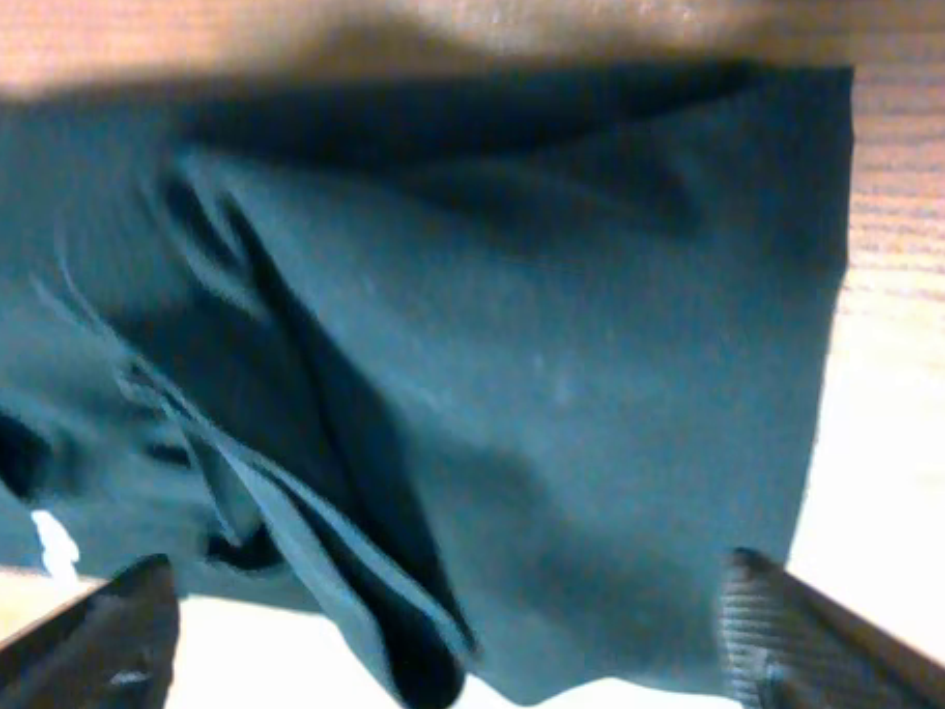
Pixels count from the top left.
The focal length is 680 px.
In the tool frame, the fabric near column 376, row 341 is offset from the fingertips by 0.6 inches left, 0.6 inches up and 2.3 inches forward.
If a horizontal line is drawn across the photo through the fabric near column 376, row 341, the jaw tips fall below it.
